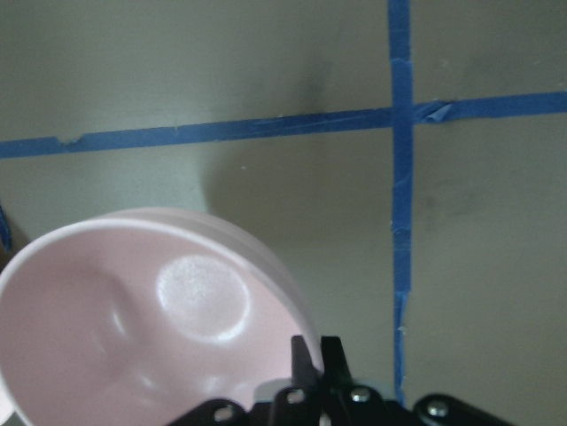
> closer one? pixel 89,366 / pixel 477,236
pixel 89,366
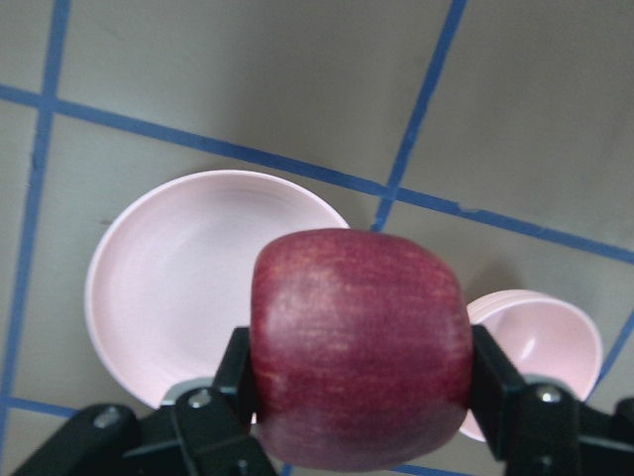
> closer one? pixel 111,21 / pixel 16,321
pixel 111,21
